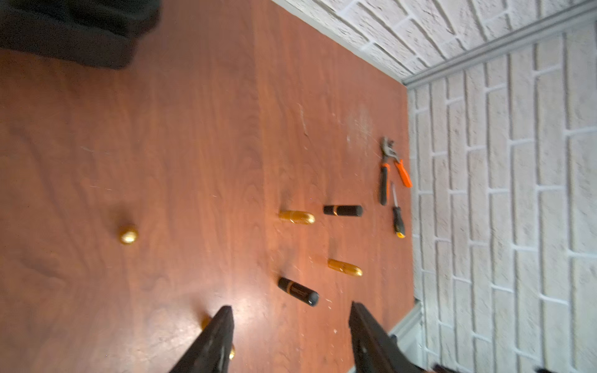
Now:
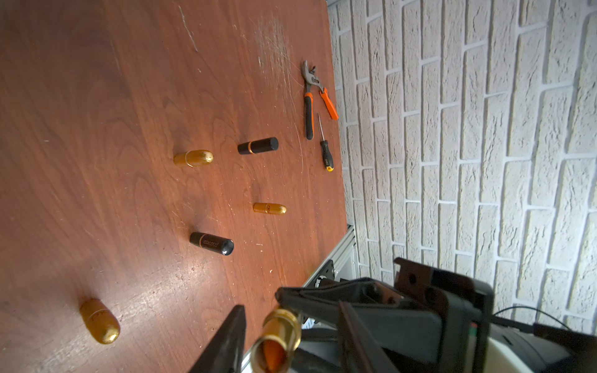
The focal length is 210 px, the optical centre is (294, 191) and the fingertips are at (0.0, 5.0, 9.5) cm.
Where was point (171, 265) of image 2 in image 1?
[261, 303]
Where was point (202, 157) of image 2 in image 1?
[306, 218]
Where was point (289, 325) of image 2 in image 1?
out of view
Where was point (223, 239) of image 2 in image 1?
[309, 290]
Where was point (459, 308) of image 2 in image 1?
out of view
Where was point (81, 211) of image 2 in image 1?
[219, 247]
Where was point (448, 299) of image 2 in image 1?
out of view
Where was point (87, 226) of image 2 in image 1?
[220, 258]
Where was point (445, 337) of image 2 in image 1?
out of view
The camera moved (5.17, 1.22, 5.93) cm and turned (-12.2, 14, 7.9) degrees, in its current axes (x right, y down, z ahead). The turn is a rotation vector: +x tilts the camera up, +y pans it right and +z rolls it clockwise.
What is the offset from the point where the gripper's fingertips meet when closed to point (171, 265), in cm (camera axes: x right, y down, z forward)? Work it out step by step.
In image 1: (261, 303)
Lens distortion: small
Corrected for the turn = (261, 303) rotated by (12.2, -14, -7.9) degrees = (224, 262)
Shift in x = 224 - 171 = 53 px
Pixels from centre = 224 - 294 = -70 px
Depth = (focal length · move right - pixels from centre · move ahead) / shift = (210 · 5.17 - (-70) · 5.93) / 53 = (1085.7 - (-415.1)) / 53 = 1500.8 / 53 = 28.3 cm
Right of the camera ≈ -16.5 cm
Down from the camera ≈ 9.3 cm
From the fingertips = (right, down, depth) - fingertips = (-16.5, 9.3, 28.3) - (0.0, 5.0, 9.5) = (-16.5, 4.3, 18.8) cm
Between the fingers? no
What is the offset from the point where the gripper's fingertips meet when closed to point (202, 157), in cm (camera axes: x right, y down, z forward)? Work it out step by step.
In image 1: (306, 218)
Lens distortion: small
Corrected for the turn = (306, 218) rotated by (12.2, -14, -7.9) degrees = (255, 175)
Shift in x = 255 - 202 = 53 px
Pixels from centre = 255 - 294 = -39 px
Depth = (focal length · move right - pixels from centre · move ahead) / shift = (210 · 5.17 - (-39) · 5.93) / 53 = (1085.7 - (-231.27)) / 53 = 1316.97 / 53 = 24.8 cm
Right of the camera ≈ -10.8 cm
Down from the camera ≈ -3.8 cm
From the fingertips = (right, down, depth) - fingertips = (-10.8, -3.8, 24.8) - (0.0, 5.0, 9.5) = (-10.8, -8.8, 15.3) cm
Between the fingers? no
